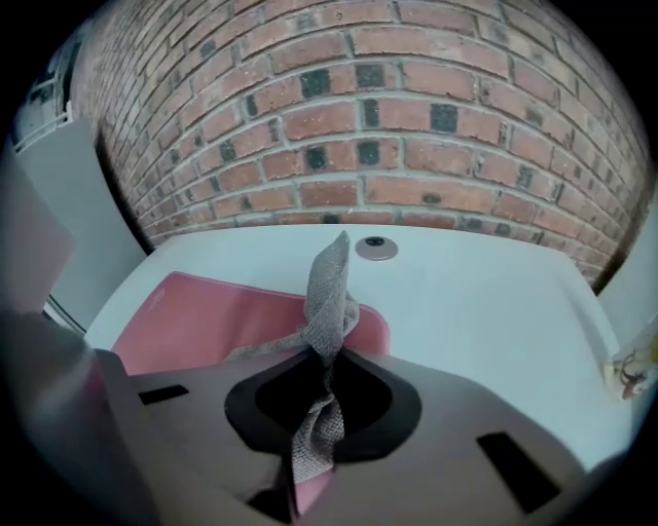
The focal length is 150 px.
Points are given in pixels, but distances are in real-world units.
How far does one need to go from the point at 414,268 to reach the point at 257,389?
182 mm

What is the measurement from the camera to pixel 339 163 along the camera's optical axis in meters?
0.221

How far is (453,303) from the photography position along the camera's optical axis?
0.415 feet

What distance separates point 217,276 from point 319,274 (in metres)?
0.194

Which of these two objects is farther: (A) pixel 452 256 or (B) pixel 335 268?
(A) pixel 452 256

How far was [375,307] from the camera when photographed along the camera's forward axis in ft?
0.456

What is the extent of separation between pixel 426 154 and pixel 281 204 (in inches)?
10.68

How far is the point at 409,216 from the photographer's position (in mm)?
253

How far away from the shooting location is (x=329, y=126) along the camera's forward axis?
18.4cm

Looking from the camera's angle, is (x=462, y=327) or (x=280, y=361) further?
(x=462, y=327)

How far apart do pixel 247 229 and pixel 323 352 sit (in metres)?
0.327

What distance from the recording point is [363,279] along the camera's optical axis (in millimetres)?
167

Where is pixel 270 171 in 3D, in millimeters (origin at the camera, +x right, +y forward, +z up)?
(-107, 248, 178)

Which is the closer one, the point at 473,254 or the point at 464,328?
the point at 464,328

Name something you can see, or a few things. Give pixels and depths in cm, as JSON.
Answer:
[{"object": "cloth", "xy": [330, 299], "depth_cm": 9.1}]

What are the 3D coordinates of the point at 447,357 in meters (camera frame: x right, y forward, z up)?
(0.093, 0.094, -0.070)

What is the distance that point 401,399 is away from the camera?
47 millimetres

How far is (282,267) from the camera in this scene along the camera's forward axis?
0.202 m
